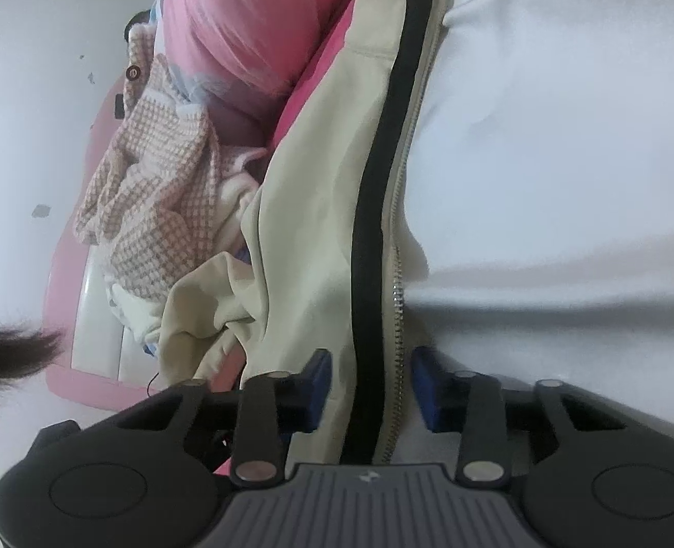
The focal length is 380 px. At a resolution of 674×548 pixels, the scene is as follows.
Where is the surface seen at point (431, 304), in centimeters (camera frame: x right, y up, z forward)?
(3.7, -1.2, 14.8)

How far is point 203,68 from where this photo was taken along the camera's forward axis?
1.329 ft

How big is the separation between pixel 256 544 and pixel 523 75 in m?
0.172

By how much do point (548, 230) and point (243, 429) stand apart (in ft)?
0.351

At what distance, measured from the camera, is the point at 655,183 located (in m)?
0.079

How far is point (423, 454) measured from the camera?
132mm

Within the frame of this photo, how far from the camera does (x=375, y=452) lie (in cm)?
14.6

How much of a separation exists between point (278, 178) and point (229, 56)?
230mm

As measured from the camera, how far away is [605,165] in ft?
0.315

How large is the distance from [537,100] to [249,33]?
34.0 centimetres

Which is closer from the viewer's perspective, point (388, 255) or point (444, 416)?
point (444, 416)

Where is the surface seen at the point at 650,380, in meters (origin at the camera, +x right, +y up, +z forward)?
(0.080, -0.027, 0.072)

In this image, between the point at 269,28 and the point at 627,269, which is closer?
the point at 627,269

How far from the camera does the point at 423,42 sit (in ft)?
0.575

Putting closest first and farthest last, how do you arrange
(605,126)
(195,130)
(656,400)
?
(656,400) → (605,126) → (195,130)

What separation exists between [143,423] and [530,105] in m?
0.163

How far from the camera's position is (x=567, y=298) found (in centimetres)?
9.9

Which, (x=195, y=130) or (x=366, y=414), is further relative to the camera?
(x=195, y=130)

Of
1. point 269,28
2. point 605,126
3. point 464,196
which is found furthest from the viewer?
point 269,28

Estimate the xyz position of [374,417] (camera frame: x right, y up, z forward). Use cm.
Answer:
(1.5, -5.9, 15.0)

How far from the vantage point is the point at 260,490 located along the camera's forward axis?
0.179 ft

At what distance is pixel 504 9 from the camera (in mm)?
138
